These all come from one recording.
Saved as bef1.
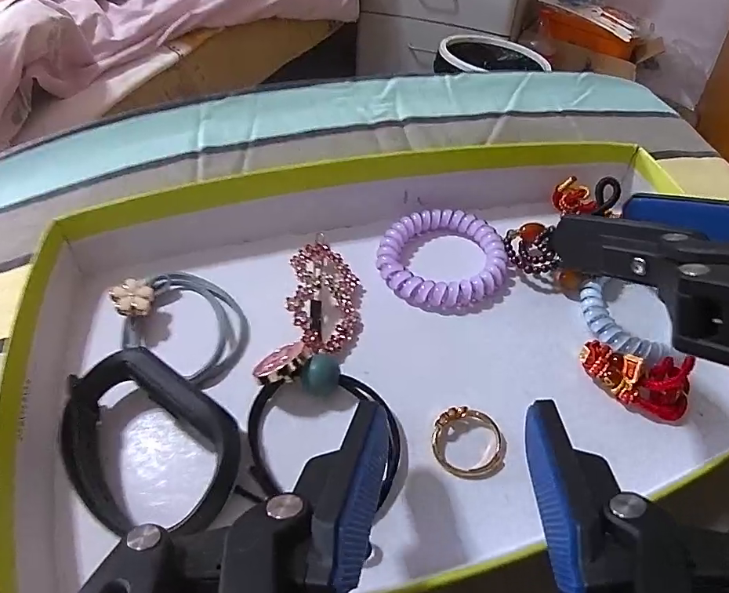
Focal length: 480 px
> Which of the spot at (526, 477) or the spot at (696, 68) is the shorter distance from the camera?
The spot at (526, 477)
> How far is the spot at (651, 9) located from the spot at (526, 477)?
Approx. 60.5 in
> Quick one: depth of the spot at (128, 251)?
Approx. 7.5 in
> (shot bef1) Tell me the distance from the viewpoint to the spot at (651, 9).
Approx. 42.2 in
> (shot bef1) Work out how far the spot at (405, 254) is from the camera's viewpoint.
Approx. 7.8 in
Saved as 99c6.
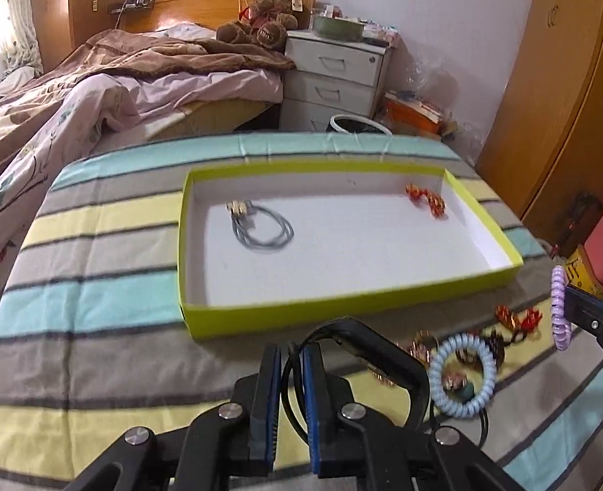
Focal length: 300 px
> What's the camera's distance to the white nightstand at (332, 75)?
Approx. 42.7 in
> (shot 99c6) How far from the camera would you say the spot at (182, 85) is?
Approx. 29.8 in
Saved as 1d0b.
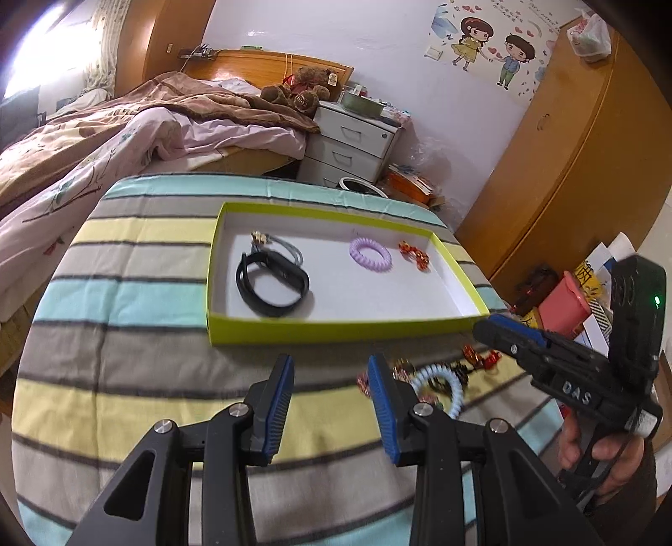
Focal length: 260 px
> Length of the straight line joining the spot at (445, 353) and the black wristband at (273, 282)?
Approx. 7.2 in
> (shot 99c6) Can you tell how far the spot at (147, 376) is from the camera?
Approx. 6.0 in
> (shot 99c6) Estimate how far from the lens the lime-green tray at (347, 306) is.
Approx. 7.2 in
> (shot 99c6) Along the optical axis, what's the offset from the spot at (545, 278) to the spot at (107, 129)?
Approx. 13.0 in
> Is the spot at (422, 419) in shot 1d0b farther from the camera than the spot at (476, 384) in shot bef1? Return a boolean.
False
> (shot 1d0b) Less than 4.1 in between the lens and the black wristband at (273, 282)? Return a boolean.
False
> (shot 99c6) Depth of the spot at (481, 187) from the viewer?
Approx. 14.8 in
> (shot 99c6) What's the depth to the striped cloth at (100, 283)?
Approx. 7.6 in
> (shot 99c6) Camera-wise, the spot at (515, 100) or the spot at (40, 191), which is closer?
The spot at (40, 191)
